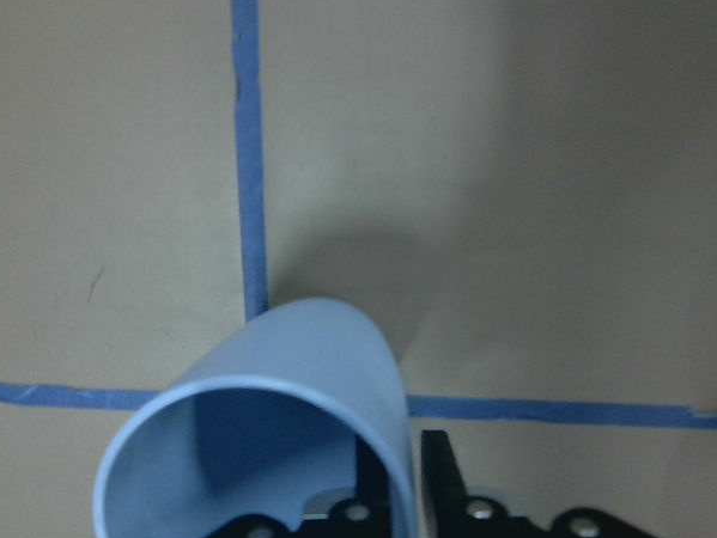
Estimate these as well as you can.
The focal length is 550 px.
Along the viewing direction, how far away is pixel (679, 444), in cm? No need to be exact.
Around 23cm.
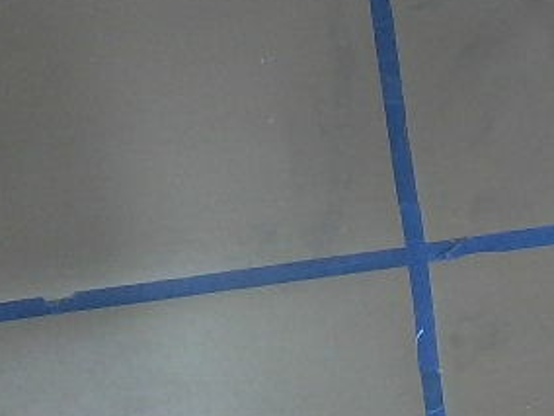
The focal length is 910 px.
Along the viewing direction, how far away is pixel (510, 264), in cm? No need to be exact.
Around 45cm.
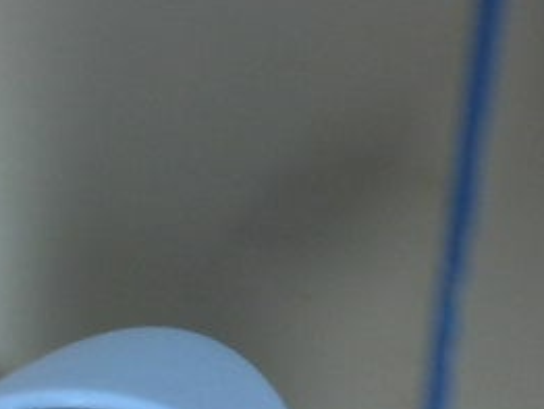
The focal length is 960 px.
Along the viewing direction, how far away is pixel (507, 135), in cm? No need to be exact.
Around 33cm.
